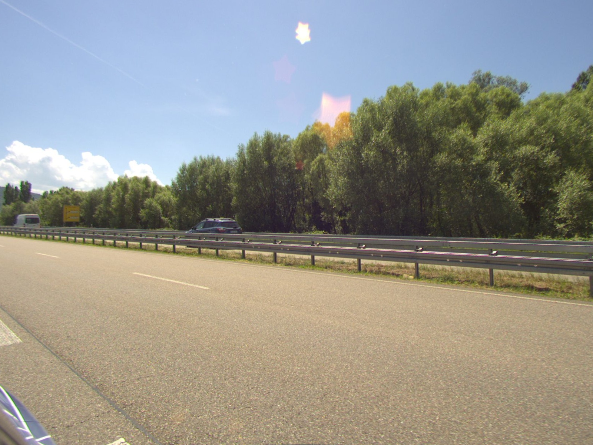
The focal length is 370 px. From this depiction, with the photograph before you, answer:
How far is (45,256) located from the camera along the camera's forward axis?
60.0 ft

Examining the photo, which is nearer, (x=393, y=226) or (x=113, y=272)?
(x=113, y=272)

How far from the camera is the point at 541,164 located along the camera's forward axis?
2576 centimetres

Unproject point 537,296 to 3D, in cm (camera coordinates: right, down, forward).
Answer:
(495, 148, 744)

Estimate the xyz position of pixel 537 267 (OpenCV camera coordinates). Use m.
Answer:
(5.37, 0.96, 8.08)

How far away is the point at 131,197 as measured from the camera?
62.0 m

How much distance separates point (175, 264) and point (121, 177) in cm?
6316

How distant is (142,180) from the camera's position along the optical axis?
62.5 m

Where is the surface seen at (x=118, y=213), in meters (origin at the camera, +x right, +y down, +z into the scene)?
(-28.97, -1.52, 60.87)

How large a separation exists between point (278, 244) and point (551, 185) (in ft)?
71.4

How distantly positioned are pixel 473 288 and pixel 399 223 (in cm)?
2119

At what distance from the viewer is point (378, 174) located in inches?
1115

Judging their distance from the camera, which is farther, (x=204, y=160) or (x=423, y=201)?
(x=204, y=160)

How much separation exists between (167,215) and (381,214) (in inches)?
1625

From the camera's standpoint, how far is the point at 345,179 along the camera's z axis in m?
29.4

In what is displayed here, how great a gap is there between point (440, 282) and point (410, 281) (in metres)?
0.79

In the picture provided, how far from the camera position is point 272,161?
1600 inches

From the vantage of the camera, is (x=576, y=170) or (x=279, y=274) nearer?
(x=279, y=274)

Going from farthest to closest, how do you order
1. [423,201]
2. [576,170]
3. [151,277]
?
[423,201] → [576,170] → [151,277]

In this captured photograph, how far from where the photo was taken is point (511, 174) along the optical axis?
2734 centimetres

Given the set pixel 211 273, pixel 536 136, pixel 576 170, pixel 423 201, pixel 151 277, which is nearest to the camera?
pixel 151 277

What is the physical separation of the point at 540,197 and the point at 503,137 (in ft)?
17.9

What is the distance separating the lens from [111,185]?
69849 mm
